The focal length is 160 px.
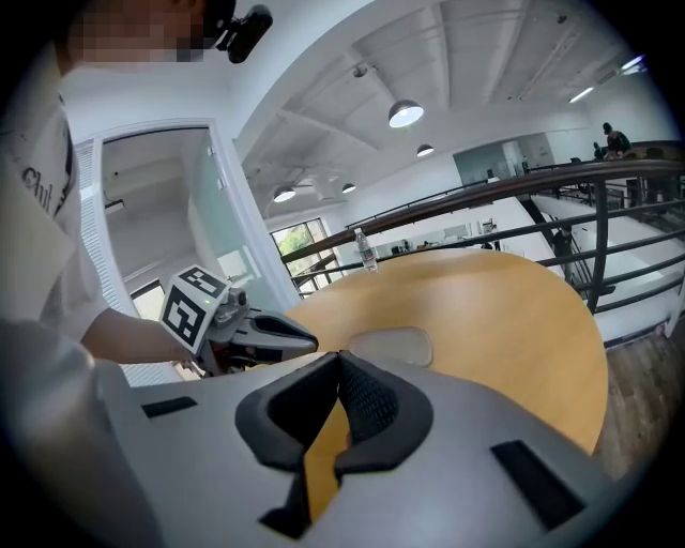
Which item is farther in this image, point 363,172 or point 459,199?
point 363,172

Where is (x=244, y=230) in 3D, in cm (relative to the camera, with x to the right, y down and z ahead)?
(-75.8, -31.4, 113.9)

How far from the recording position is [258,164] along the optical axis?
3.360 m

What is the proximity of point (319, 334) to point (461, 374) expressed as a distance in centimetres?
39.7

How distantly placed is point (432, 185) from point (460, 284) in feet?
21.242

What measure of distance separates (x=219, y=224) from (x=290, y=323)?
1.510m

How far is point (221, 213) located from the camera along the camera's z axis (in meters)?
1.173

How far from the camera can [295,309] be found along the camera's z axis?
0.762m

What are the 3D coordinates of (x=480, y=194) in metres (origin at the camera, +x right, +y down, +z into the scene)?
(0.591, -0.326, 0.526)

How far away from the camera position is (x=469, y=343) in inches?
9.53

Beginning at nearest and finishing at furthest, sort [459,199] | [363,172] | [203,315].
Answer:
[203,315], [459,199], [363,172]

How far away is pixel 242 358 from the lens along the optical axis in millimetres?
162

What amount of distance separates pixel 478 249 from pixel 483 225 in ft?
21.989

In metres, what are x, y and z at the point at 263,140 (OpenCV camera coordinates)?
(-1.668, -2.801, 2.730)

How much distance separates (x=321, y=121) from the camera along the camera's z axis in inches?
114.45

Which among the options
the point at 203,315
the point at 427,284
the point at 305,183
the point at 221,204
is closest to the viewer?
the point at 203,315

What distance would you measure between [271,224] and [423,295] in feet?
17.051

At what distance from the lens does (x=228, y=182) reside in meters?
1.046

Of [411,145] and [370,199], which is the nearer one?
[411,145]

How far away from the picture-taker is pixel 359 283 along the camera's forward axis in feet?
2.499

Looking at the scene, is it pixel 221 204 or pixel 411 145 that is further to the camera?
pixel 411 145

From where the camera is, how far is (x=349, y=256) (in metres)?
6.900

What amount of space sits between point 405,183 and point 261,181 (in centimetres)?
503.9
